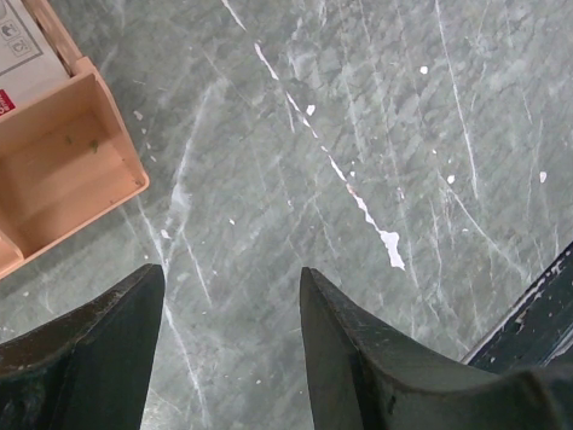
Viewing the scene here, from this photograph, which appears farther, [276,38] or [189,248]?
[276,38]

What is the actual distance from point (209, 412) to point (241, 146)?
7.64 inches

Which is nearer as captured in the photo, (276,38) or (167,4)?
(167,4)

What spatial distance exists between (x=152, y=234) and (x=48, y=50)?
131 mm

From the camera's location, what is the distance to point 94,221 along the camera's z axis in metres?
0.30

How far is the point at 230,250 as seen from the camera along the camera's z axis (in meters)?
0.34

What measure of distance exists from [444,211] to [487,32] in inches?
6.55

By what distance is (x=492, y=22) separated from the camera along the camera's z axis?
435 mm

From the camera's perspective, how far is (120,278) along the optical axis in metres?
0.31

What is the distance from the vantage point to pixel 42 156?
0.946 feet

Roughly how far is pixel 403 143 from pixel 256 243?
0.15 metres

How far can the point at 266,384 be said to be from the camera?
1.157ft

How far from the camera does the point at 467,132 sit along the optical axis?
425 millimetres

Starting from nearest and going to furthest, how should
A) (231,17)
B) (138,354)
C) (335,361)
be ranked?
(335,361) → (138,354) → (231,17)

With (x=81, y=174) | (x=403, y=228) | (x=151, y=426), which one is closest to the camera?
(x=81, y=174)

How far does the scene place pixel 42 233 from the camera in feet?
0.93

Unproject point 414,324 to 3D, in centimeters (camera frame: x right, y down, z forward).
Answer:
(10.6, 9.2, 40.5)

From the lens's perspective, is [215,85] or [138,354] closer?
[138,354]

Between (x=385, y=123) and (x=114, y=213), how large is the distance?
8.80 inches

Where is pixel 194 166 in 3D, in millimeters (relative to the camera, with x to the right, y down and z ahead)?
(-65, -34, 330)

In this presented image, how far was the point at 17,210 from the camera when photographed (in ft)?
0.92

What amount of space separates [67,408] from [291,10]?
0.34 metres

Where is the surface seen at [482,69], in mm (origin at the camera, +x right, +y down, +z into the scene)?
(172, -128, 431)
